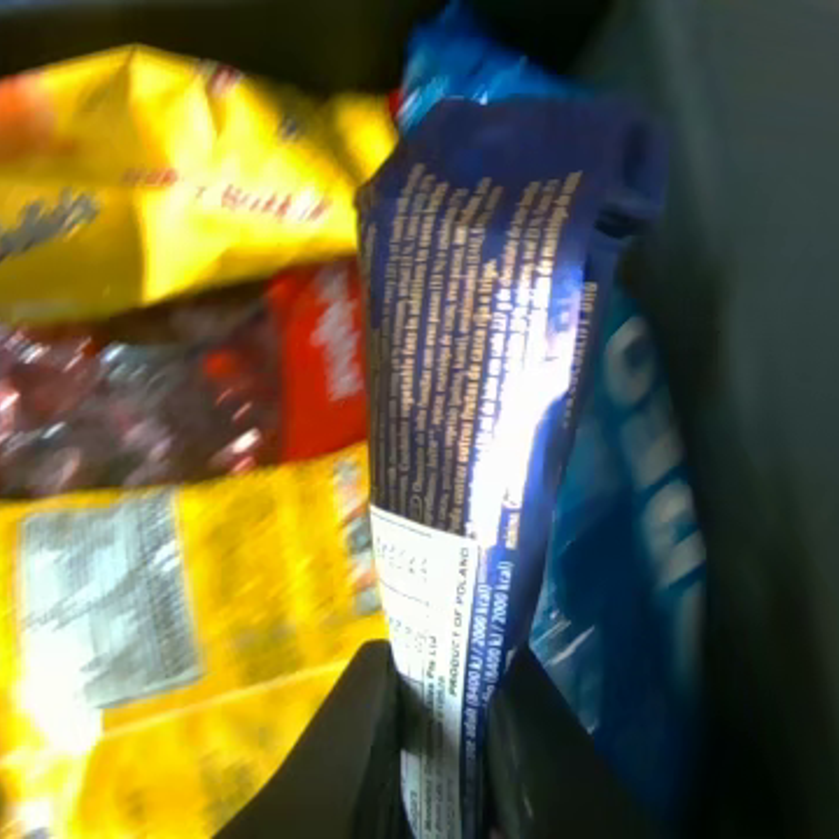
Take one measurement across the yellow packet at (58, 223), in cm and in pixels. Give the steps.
Physical size ≈ 4.5 cm
Edges: (37, 71), (72, 318)
Size in pixels = √((72 − 37)² + (318 − 71)²) = 249 px
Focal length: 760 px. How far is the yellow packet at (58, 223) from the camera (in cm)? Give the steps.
Depth = focal length × physical size / size in pixels = 760 × 4.5 / 249 = 13.7 cm
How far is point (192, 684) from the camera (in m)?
0.148
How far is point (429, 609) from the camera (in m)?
0.076
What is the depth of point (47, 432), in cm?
16.2
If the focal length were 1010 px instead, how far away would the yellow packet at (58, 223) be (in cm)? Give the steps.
Depth = focal length × physical size / size in pixels = 1010 × 4.5 / 249 = 18.3 cm
